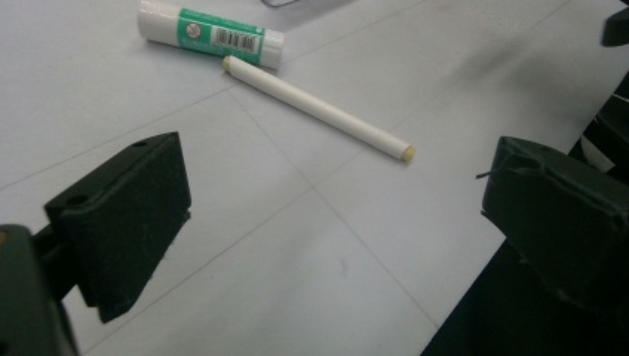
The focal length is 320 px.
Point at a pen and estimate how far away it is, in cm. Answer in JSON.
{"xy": [319, 110], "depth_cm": 22.4}
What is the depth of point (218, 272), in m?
0.166
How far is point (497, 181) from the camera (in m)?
0.086
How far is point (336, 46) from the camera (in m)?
0.269
